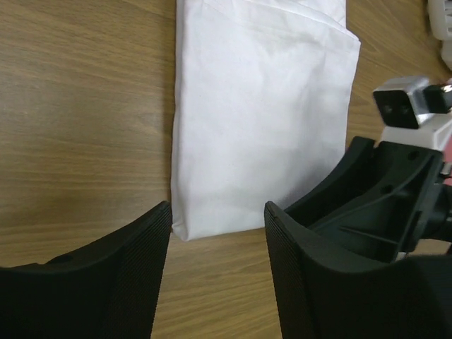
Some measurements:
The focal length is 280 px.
- finger-to-white cloth at <267, 66> gap (cm): 17
